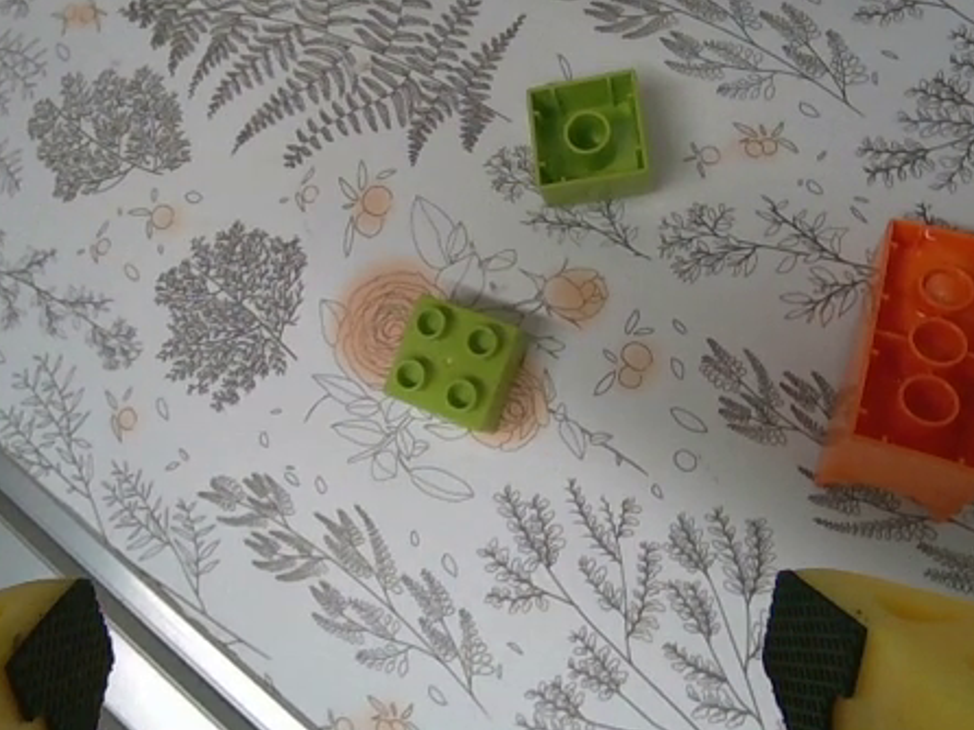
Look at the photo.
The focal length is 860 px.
Tap the orange lego at [924, 401] on its side farthest from the green lego at [457, 361]. Does it scoot right or left as the camera sees it?
left
Packing a shelf left to right in the order shown in the photo, does the green lego at [457, 361] go in before or after the orange lego at [924, 401]?
before
